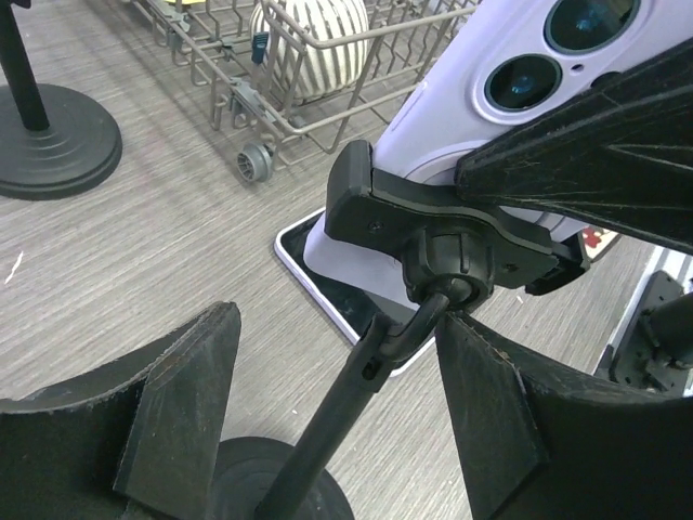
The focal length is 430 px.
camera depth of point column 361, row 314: 34.0 cm
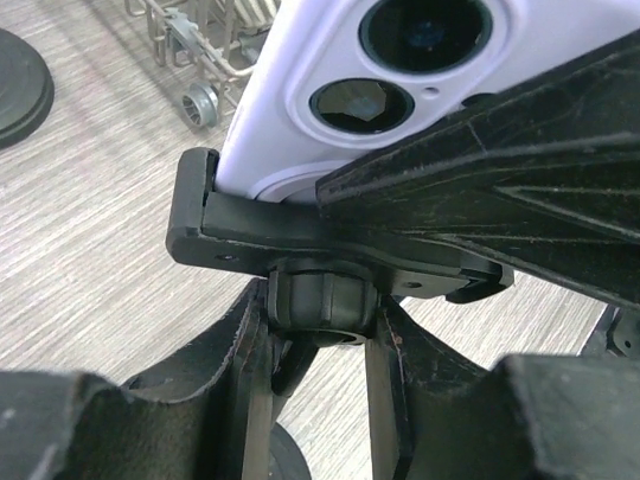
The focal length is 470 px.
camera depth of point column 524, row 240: 9.2 cm
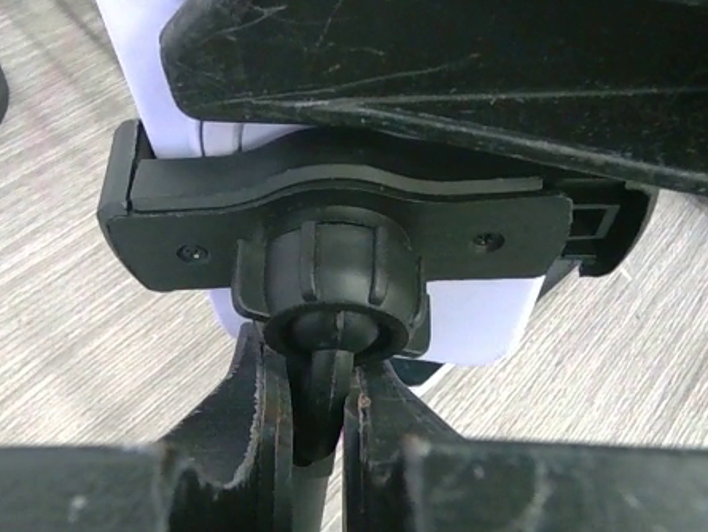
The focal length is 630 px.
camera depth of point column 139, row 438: 27.9 cm
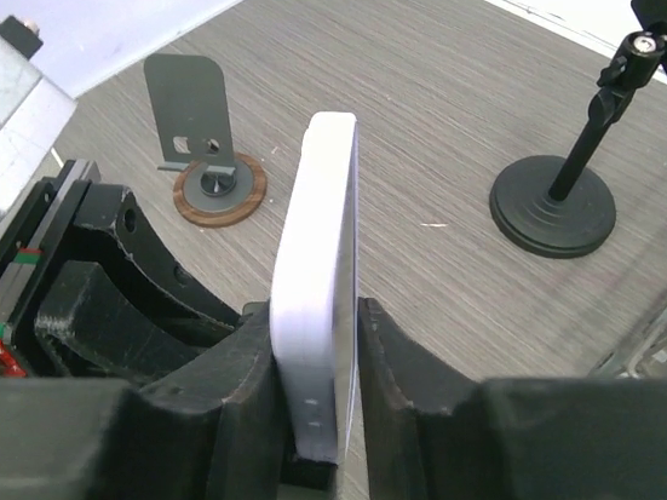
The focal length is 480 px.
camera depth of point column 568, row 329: 38.4 cm
